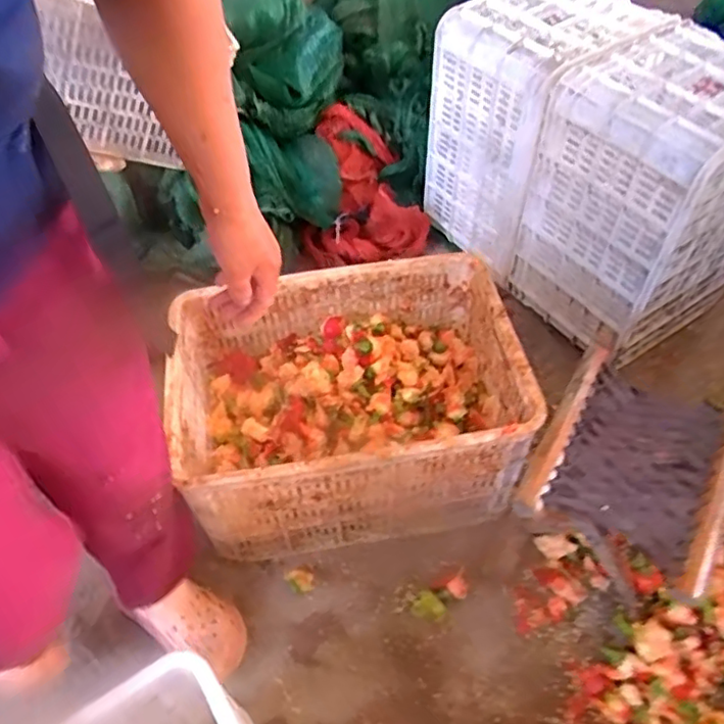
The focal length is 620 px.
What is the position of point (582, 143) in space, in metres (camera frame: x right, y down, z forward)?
(0.368, -0.366, 1.025)

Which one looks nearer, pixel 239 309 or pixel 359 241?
pixel 239 309

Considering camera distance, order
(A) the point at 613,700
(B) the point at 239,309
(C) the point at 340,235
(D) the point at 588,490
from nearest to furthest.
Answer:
(B) the point at 239,309, (D) the point at 588,490, (A) the point at 613,700, (C) the point at 340,235

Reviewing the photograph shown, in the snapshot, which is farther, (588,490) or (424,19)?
(424,19)

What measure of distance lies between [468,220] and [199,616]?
973mm

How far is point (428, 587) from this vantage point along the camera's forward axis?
101.6 cm

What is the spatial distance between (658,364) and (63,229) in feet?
4.22

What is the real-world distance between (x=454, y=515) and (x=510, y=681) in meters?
0.26

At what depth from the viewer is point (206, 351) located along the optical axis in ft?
3.79

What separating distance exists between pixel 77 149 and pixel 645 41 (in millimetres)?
1062

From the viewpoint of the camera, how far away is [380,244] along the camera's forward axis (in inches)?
58.59

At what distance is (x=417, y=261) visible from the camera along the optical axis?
107.1cm

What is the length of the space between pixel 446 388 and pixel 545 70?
57.5cm

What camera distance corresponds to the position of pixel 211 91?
0.47 m

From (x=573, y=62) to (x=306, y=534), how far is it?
0.90 metres

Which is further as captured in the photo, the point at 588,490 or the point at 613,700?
the point at 613,700

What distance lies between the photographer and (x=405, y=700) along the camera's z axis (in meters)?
0.94

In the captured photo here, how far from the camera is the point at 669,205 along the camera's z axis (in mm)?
940

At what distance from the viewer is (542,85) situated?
1.06 metres

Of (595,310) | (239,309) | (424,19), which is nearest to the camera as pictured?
(239,309)

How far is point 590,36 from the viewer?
1156 mm

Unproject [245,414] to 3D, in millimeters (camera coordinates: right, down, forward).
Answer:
(-206, 91, 1089)

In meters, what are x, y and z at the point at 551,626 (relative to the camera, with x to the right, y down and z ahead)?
(0.298, 0.415, 1.000)
